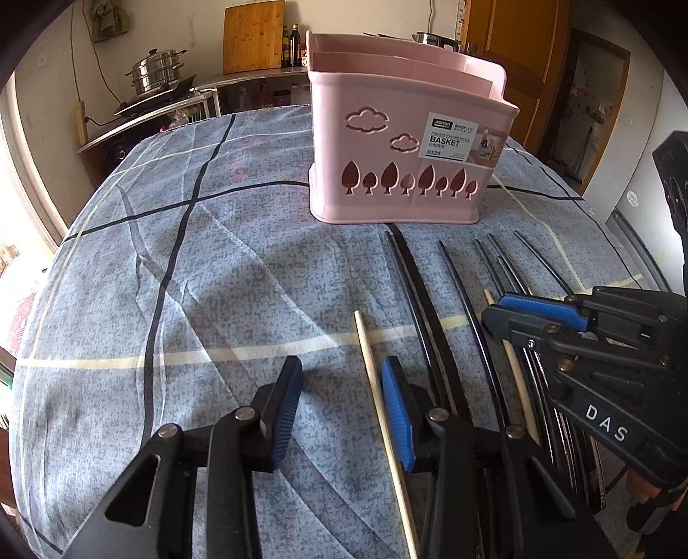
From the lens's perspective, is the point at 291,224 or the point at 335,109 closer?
the point at 335,109

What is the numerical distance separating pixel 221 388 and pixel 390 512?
9.7cm

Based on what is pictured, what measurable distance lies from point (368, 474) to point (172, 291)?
0.151m

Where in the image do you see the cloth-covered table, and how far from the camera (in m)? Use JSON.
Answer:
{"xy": [171, 280], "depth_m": 0.149}

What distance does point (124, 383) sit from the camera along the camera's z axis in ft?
0.352

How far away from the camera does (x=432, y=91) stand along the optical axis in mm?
113

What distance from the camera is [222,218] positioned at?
187 millimetres

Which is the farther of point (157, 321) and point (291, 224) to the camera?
point (291, 224)

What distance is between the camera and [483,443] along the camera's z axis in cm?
6.0

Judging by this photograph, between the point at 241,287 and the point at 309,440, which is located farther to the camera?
the point at 241,287

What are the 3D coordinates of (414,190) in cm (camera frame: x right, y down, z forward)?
(5.5, -7.7, 17.8)

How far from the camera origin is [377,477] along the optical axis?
3.73 inches

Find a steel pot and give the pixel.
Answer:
(157, 75)

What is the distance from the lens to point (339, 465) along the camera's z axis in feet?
0.319

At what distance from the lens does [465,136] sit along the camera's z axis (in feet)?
0.455

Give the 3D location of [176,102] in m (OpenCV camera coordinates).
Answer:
(-0.639, -0.752, 0.672)

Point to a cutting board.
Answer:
[254, 36]

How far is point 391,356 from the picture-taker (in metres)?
0.116

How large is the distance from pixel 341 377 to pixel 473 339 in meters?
0.077

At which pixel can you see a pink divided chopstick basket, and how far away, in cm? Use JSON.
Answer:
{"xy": [404, 171], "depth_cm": 16.4}
